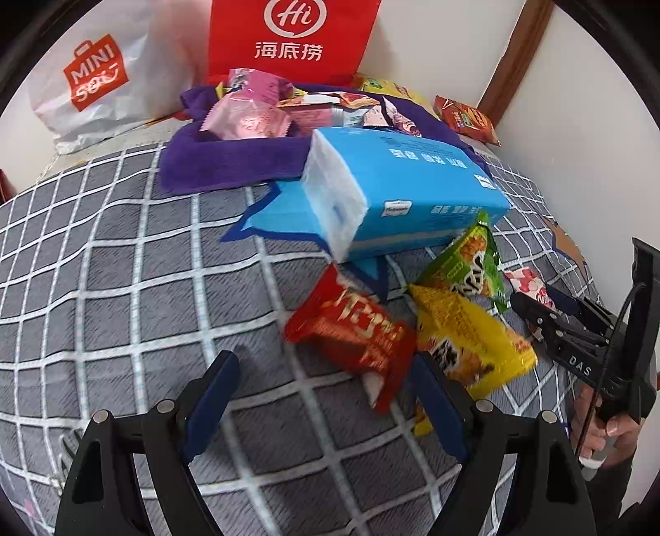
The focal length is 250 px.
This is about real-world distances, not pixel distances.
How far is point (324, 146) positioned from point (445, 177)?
84 mm

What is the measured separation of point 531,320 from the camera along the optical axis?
0.160 m

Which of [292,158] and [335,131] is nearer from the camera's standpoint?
[335,131]

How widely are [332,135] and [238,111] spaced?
0.092 meters

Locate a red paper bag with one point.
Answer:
[288,37]

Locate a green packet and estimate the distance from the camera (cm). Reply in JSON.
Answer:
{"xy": [466, 264], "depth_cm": 13.1}

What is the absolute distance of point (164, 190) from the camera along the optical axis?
16.2 cm

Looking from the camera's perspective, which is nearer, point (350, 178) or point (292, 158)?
point (350, 178)

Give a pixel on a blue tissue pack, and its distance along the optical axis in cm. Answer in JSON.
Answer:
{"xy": [395, 190], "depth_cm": 12.7}

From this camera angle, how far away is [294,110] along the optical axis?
0.168m

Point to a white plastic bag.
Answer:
(98, 78)

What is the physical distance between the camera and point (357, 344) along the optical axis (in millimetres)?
110

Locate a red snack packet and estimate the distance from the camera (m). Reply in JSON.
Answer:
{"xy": [354, 325], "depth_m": 0.114}

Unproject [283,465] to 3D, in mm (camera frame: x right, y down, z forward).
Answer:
(-18, 80, 91)

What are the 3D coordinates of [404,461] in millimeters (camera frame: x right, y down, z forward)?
(40, 88, 101)

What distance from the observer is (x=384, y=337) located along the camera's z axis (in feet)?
0.377

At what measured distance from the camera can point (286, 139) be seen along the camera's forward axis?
6.48 inches

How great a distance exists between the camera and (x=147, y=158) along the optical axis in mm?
173

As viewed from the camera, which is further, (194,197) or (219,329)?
(194,197)

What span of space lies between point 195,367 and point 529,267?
12.62 inches

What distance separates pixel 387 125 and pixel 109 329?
1.192 ft

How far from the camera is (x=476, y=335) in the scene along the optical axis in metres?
0.098

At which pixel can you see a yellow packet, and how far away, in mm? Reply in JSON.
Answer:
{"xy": [466, 337], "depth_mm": 102}
